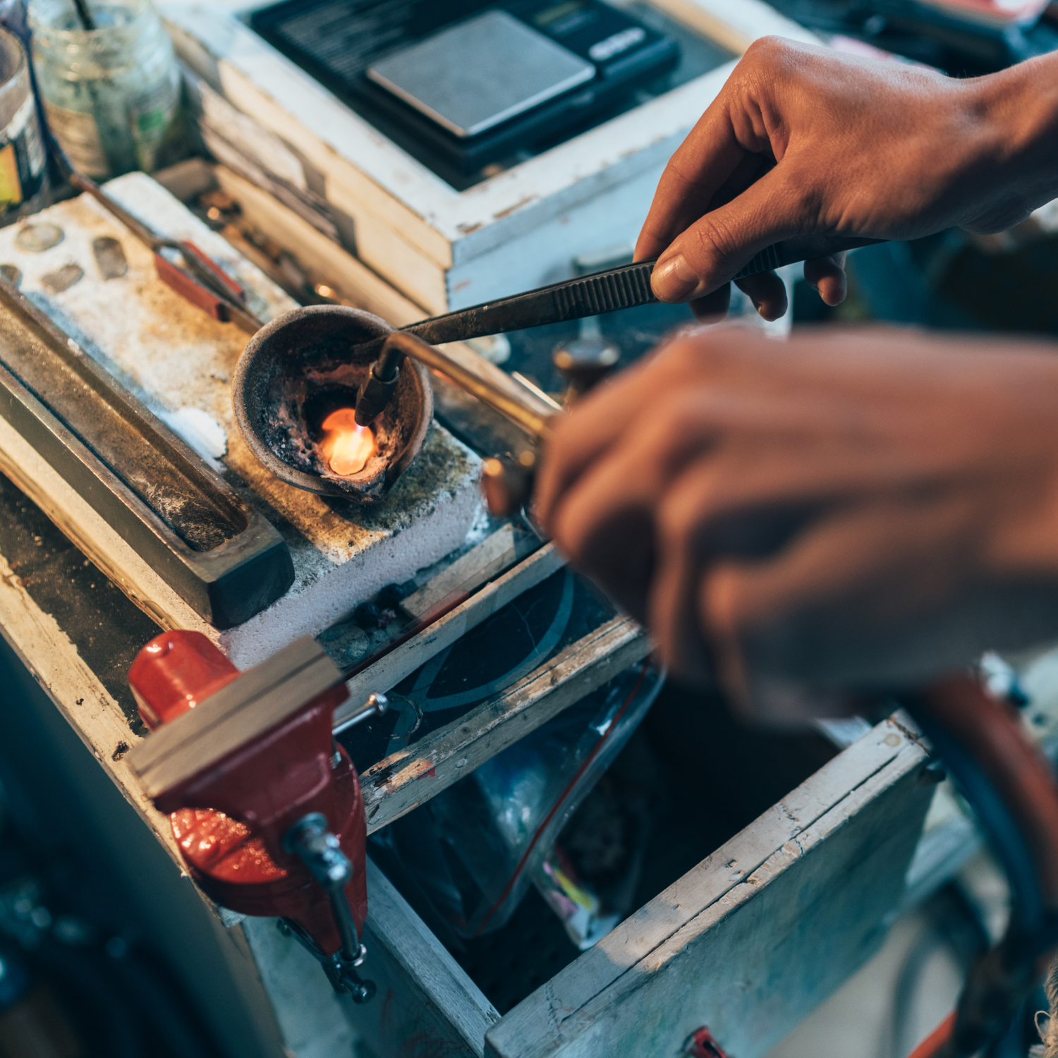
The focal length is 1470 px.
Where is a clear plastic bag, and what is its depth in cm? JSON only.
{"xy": [512, 810], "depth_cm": 63.0}
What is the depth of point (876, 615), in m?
0.369
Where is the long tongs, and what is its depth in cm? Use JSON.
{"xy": [177, 260], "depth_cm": 64.8}
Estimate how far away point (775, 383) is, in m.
0.381
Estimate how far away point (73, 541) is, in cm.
60.3
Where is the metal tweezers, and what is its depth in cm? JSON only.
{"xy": [583, 296], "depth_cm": 54.4}
